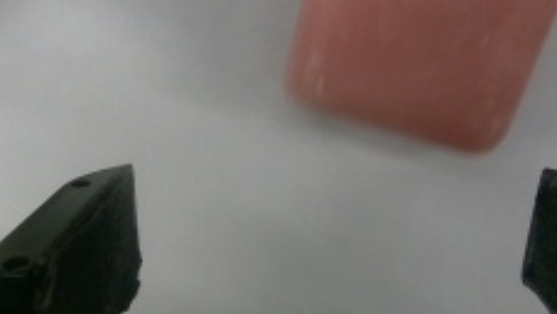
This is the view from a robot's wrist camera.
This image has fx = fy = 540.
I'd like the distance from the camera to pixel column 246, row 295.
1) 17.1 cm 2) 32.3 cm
1) 17.1 cm
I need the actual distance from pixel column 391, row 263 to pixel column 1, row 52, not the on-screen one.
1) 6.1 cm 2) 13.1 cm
2) 13.1 cm
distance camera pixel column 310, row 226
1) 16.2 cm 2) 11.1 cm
1) 16.2 cm
